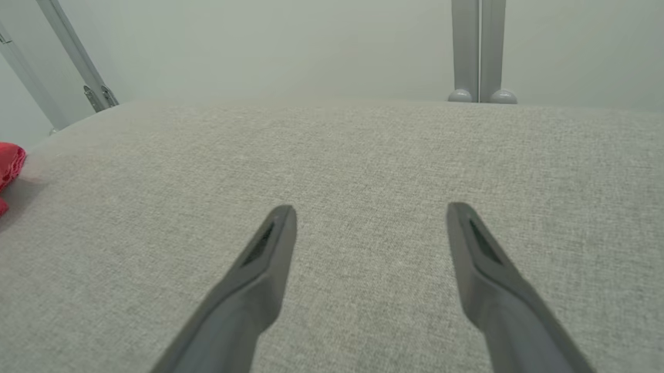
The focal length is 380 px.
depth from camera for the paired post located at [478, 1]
0.504 metres

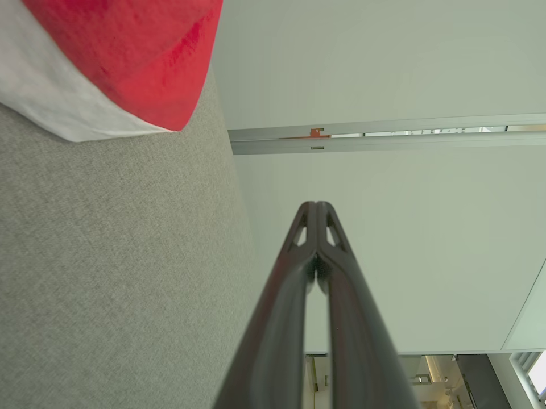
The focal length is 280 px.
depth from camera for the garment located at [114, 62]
0.133 metres

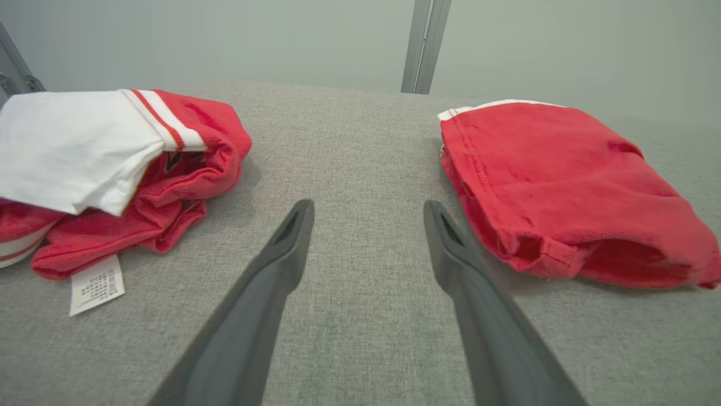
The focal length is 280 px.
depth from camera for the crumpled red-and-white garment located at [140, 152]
0.141 metres

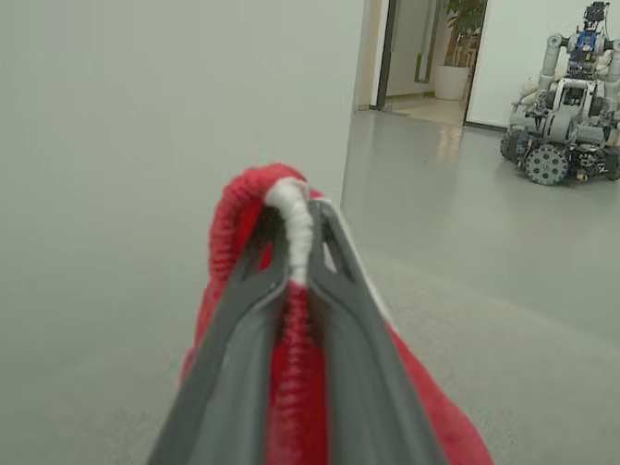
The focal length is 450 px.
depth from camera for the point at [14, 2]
0.463 metres

